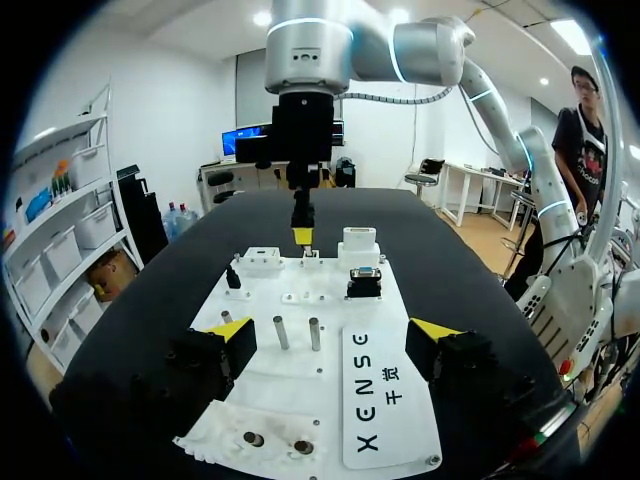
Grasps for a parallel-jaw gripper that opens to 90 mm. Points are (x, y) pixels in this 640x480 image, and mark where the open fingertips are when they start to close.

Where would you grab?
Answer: [[224, 285], [247, 287]]

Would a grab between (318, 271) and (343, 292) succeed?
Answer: No

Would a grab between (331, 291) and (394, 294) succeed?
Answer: Yes

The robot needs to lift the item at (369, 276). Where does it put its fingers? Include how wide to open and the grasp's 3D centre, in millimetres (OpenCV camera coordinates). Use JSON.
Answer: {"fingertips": [[335, 281], [395, 301]], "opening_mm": 77, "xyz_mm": [41, 55, 241]}

